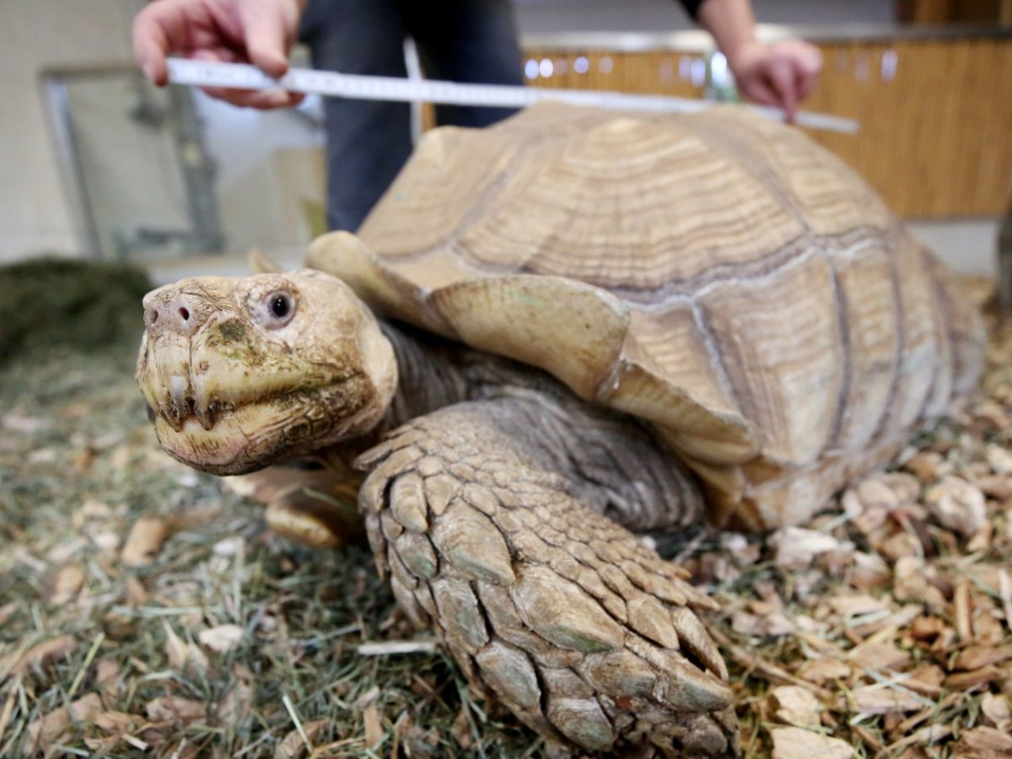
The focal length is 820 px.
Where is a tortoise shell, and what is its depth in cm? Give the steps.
Pixel: (678, 287)
Endpoints: (390, 191), (971, 383)
Apparent size = sqrt((971 - 390)^2 + (383 - 191)^2) = 612 px
Real size ≈ 48.0 cm
Depth = focal length * real size / apparent size = 820 * 48.0 / 612 = 64.3 cm
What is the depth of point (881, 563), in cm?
65.8
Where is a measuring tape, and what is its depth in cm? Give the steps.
Pixel: (456, 93)
Endpoints: (173, 72), (856, 123)
Apparent size = sqrt((856 - 173)^2 + (123 - 72)^2) = 685 px
Real size ≈ 69.9 cm
Depth = focal length * real size / apparent size = 820 * 69.9 / 685 = 83.7 cm
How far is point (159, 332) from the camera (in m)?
0.459
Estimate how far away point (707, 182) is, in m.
0.660
